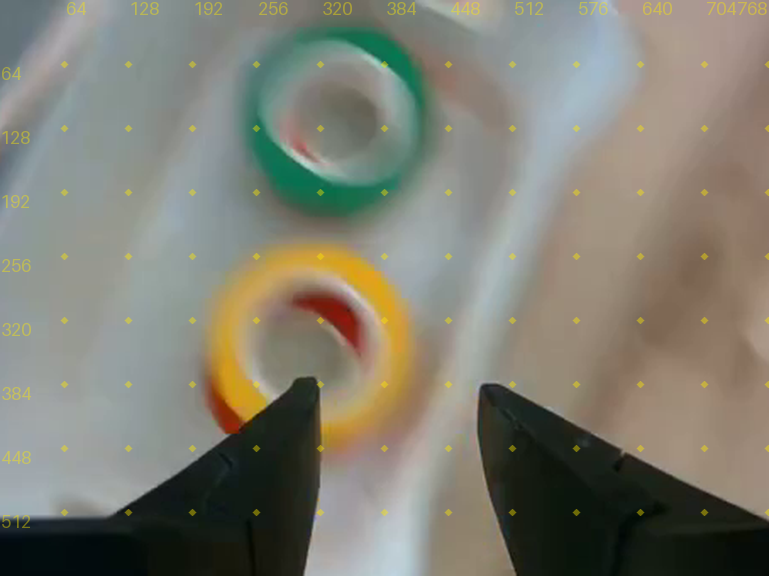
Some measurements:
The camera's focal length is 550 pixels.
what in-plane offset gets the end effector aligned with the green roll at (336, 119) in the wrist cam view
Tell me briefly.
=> It needs 0.7 in to the left and 2.1 in up.
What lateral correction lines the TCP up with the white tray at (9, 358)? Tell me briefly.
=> I'd say 6.0 in to the left.
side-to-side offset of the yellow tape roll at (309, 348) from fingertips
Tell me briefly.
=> Looks like 1.1 in to the left.
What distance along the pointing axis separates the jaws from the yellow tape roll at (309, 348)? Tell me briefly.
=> 4.6 in more.
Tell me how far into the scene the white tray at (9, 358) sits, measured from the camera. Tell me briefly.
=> It's about 8.8 in away.
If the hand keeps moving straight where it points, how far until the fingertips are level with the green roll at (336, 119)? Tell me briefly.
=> 6.3 in or so.
